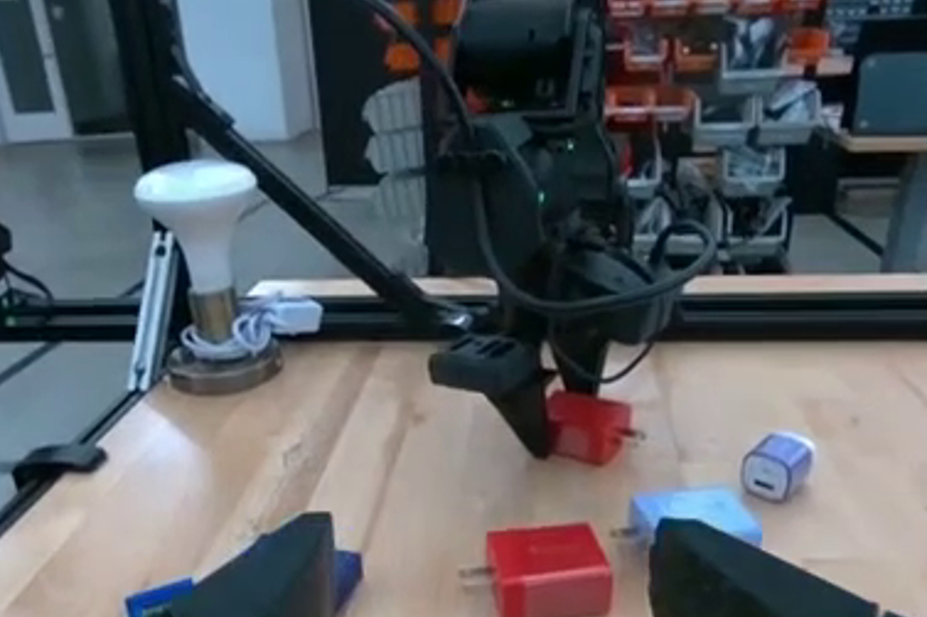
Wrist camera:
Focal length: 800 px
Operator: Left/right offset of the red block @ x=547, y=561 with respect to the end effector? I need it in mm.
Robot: 54 millimetres right or so.
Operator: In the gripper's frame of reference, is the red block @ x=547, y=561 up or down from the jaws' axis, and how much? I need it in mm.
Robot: It's 153 millimetres down in the gripper's frame.
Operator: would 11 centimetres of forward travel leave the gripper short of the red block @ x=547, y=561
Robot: Yes
